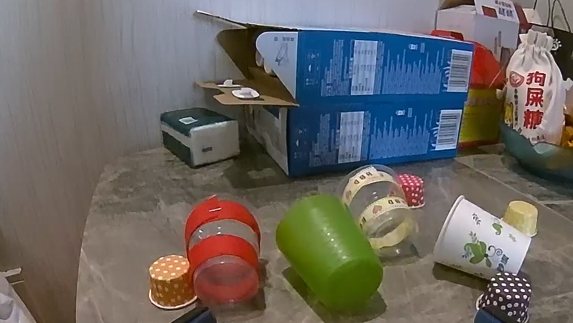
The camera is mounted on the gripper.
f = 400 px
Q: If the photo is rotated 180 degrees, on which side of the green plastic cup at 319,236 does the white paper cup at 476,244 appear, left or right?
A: left
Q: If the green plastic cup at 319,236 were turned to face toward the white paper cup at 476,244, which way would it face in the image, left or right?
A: right
